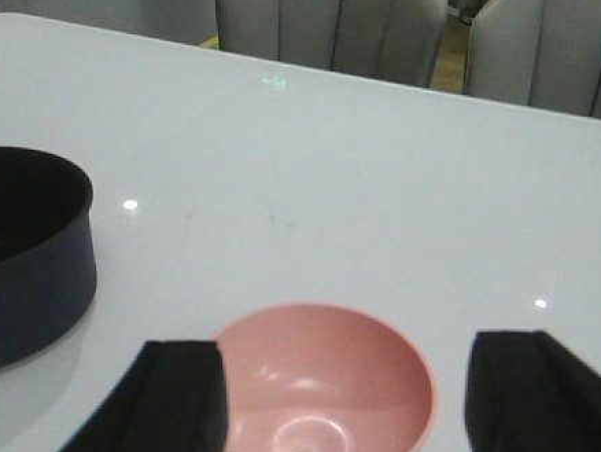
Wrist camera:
larger camera distance the point at column 202, row 242 or the point at column 523, row 89: the point at column 523, row 89
larger camera distance the point at column 99, row 319 or the point at column 528, row 379: the point at column 99, row 319
larger camera distance the point at column 272, row 65 or the point at column 464, row 142: the point at column 272, row 65
camera-to-point at column 587, row 172 distance: 69.3 centimeters
the point at column 99, row 319 ↔ the point at column 587, row 172 distance: 50.1 centimeters
true distance the point at column 464, row 142 to the point at column 523, row 89: 48.9 centimeters
